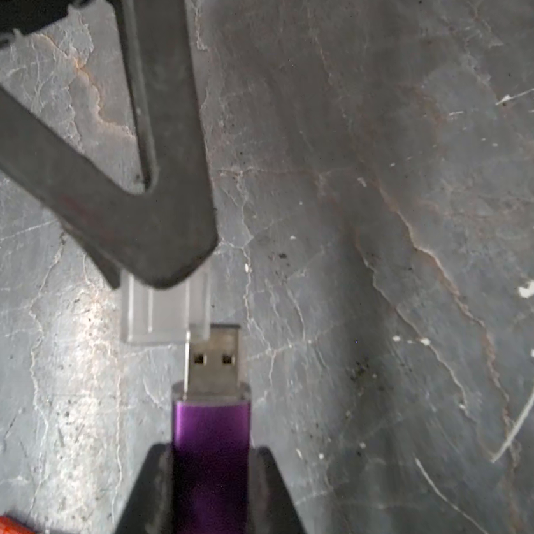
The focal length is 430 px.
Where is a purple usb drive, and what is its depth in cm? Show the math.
Pixel: (213, 394)
Edge pixels: (173, 440), (249, 440)
Apparent span = 249 - 173 = 76 px
Physical span ≈ 1.6 cm
Depth = focal length · physical span / apparent span = 430 · 1.6 / 76 = 9.1 cm
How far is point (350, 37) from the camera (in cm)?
20.4
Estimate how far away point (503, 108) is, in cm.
18.0
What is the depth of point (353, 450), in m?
0.15
